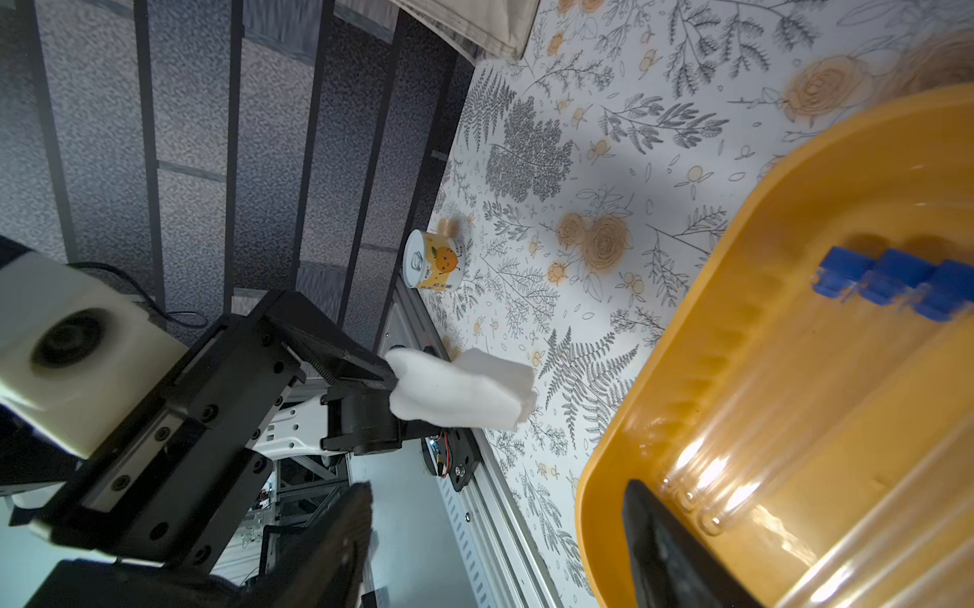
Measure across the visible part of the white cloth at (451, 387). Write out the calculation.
Real span ≈ 6.8 cm
Edges: (397, 384), (533, 392)
Apparent span = √((533 - 397)² + (392 - 384)²) = 136 px
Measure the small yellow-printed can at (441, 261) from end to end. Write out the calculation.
Real span ≈ 8.9 cm
Edges: (403, 257), (465, 265)
Apparent span = √((465 - 403)² + (265 - 257)²) = 63 px
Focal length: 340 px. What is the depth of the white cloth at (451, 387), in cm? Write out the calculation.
Depth = focal length · real span / apparent span = 340 · 6.8 / 136 = 17.0 cm
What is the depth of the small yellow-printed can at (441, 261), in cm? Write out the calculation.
Depth = focal length · real span / apparent span = 340 · 8.9 / 63 = 48.0 cm
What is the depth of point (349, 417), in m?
0.393
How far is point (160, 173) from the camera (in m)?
0.465
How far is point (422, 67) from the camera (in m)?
0.524
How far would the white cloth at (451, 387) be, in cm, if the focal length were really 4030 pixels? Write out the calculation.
Depth = focal length · real span / apparent span = 4030 · 6.8 / 136 = 201.5 cm
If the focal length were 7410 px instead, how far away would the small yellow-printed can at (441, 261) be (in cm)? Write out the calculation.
Depth = focal length · real span / apparent span = 7410 · 8.9 / 63 = 1046.8 cm
